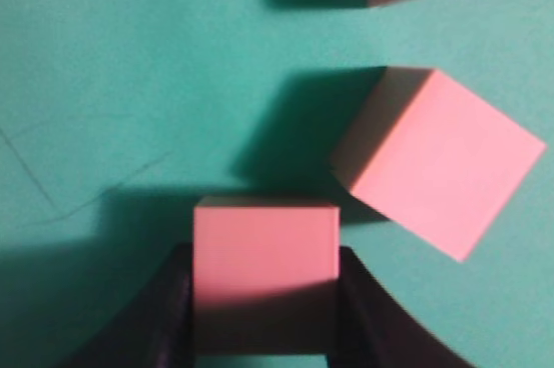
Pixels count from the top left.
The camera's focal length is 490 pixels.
Side to side, the width of the cube at [428, 154] is about 3.9 centimeters.
The cube at [428, 154] sits 9.9 centimeters from the camera.
